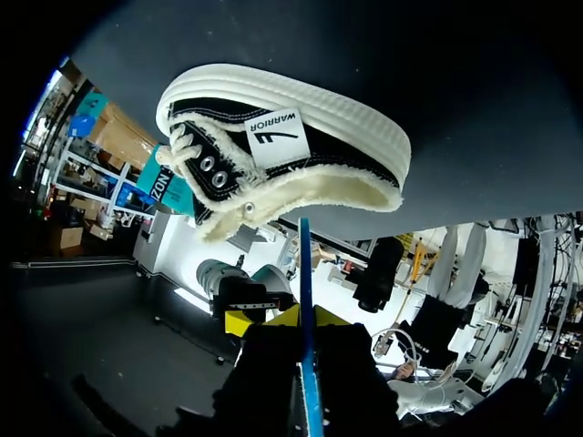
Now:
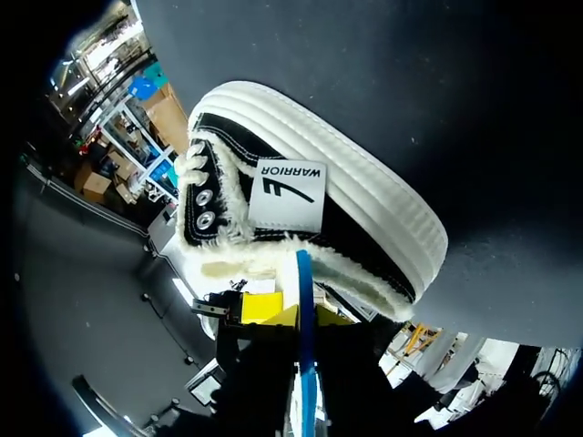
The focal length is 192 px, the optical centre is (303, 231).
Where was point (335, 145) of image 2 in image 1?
[300, 90]
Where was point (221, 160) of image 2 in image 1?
[209, 130]
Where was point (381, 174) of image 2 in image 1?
[340, 101]
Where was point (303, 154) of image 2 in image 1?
[278, 102]
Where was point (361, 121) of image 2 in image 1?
[315, 68]
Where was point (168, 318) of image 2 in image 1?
[185, 329]
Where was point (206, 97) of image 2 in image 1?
[169, 90]
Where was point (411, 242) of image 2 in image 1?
[379, 141]
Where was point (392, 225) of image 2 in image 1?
[360, 132]
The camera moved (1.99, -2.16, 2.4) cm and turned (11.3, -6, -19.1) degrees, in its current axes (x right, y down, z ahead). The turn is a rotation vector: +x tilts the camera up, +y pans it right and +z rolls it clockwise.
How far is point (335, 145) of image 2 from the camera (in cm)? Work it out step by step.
Match in image 1: (300, 90)
Lens distortion: too large to triangulate
Depth by eye ≈ 9.6 cm
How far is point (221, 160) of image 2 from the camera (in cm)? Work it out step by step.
Match in image 1: (209, 130)
Lens distortion: too large to triangulate
Depth by eye ≈ 10.8 cm
